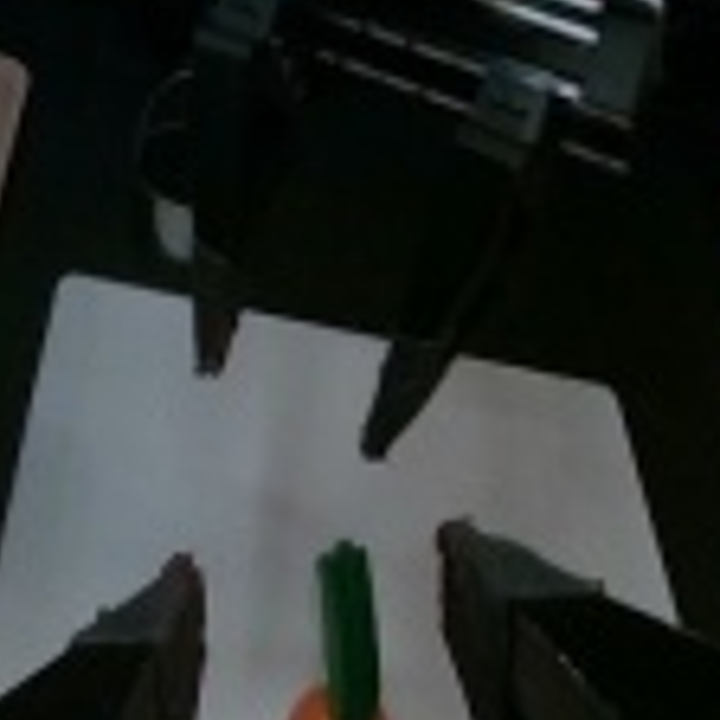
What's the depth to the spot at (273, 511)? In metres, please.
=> Roughly 0.418 m
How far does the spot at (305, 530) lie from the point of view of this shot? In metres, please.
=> Roughly 0.416 m
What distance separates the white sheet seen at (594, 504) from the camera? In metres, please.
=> Roughly 0.468 m
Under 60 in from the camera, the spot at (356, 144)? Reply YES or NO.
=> YES
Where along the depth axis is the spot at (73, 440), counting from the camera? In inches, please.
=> Roughly 16.3 in
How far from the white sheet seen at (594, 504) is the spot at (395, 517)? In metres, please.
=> Roughly 0.099 m
